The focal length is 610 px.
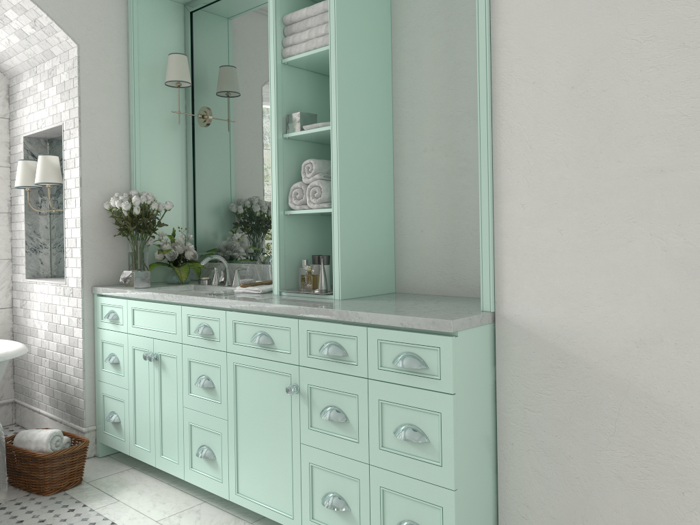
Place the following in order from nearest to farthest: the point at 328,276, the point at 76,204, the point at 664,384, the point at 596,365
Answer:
the point at 664,384 < the point at 596,365 < the point at 328,276 < the point at 76,204

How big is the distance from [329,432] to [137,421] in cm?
166

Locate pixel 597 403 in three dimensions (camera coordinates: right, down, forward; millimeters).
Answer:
(882, 594, 2161)

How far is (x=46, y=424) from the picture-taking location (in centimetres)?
443

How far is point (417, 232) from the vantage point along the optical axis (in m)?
3.18

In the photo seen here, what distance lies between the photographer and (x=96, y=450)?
13.3ft

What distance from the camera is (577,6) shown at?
7.18ft

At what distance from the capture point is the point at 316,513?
2690 mm

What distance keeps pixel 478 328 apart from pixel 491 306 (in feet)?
0.40

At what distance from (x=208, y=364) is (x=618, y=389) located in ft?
6.59

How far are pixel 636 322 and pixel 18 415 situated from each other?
4.64 meters

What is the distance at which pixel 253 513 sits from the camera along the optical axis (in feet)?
10.5

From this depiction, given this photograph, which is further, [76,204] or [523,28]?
[76,204]

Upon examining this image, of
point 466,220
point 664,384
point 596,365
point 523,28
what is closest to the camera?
point 664,384

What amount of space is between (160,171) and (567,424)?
3277 mm

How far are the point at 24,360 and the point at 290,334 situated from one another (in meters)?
2.99

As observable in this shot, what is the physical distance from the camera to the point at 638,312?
2.06m

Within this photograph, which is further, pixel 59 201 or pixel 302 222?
pixel 59 201

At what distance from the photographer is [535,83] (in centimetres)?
230

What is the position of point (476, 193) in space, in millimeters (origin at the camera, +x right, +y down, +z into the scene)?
(616, -213, 2945)

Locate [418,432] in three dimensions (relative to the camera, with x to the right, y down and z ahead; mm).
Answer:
(261, 743, 2305)

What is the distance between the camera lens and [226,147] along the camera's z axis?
425cm

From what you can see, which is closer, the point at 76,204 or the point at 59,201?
the point at 76,204
